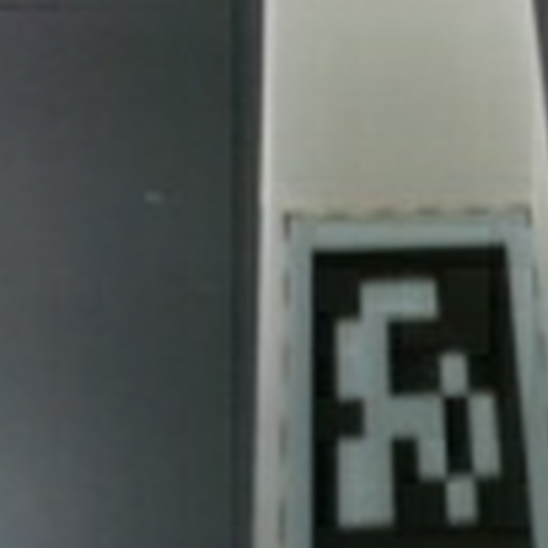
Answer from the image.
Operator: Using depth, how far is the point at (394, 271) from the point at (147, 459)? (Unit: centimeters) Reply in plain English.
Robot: The point at (394, 271) and the point at (147, 459) are 26.7 centimeters apart.
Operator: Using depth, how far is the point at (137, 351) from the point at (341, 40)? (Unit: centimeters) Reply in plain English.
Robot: The point at (137, 351) and the point at (341, 40) are 23.0 centimeters apart.
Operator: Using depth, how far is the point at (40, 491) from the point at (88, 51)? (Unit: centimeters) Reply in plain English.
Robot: The point at (40, 491) and the point at (88, 51) are 13.1 centimeters apart.
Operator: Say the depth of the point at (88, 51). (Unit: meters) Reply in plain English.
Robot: From where the picture was taken, the point at (88, 51) is about 0.259 meters away.
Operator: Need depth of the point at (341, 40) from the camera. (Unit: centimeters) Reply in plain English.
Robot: From the viewpoint of this photo, the point at (341, 40) is 9.2 centimeters away.
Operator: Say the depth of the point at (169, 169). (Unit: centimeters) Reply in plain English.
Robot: Measured from the camera, the point at (169, 169) is 27.7 centimeters away.
